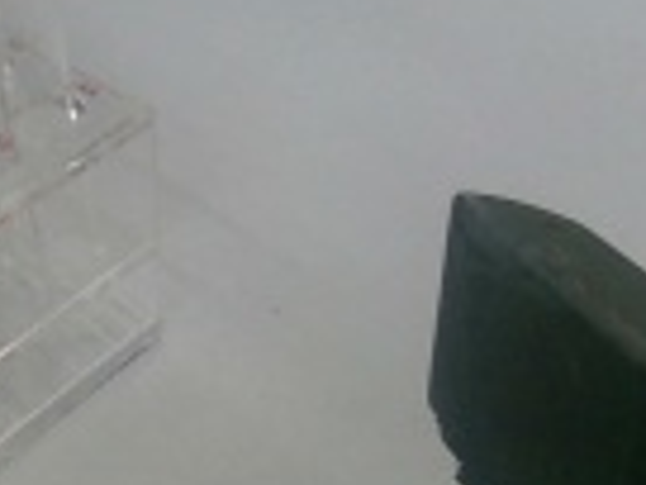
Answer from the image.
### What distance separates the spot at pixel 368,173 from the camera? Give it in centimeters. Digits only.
31.0

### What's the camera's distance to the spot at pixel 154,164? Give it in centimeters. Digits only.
30.1

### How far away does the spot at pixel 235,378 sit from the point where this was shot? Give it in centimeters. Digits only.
25.2

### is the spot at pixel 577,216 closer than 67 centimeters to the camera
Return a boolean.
True

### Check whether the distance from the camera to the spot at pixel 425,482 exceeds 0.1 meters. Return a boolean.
True

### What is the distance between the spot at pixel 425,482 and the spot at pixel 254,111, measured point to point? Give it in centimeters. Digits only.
13.7

